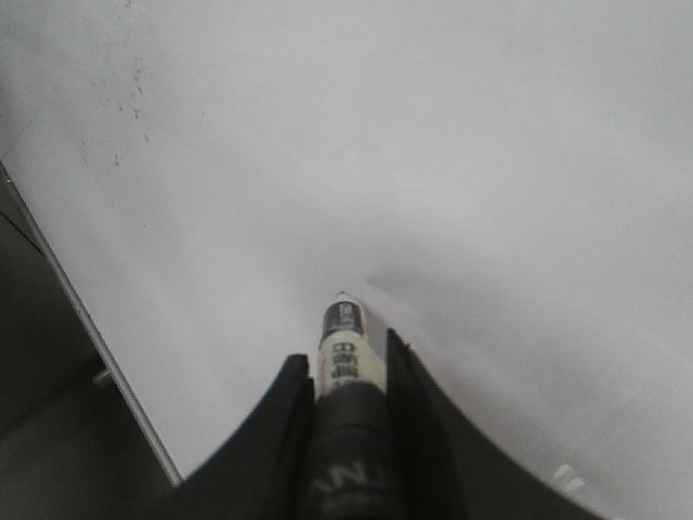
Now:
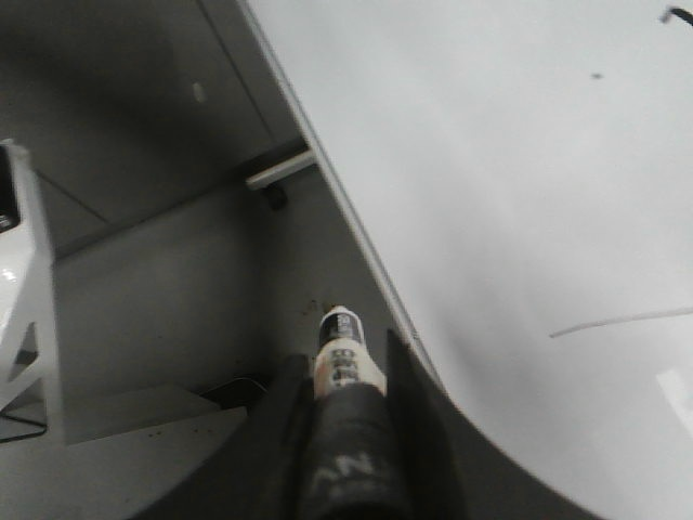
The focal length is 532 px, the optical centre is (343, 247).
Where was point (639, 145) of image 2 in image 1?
hidden
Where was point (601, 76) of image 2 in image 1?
hidden
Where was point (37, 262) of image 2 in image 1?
out of view
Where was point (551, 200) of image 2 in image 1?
hidden
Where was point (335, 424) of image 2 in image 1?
on the gripper
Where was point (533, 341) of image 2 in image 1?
out of view
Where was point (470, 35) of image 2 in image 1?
[226, 278]
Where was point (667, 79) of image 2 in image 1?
hidden
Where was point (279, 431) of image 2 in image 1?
on the gripper
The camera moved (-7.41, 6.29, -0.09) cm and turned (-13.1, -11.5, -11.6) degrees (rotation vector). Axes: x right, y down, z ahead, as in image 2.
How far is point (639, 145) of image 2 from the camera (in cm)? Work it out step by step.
Same point in image 1: hidden, so can't triangulate
Estimated depth ≈ 24.4 cm
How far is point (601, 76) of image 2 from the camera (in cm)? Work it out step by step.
Same point in image 1: hidden, so can't triangulate
Estimated depth ≈ 25.3 cm
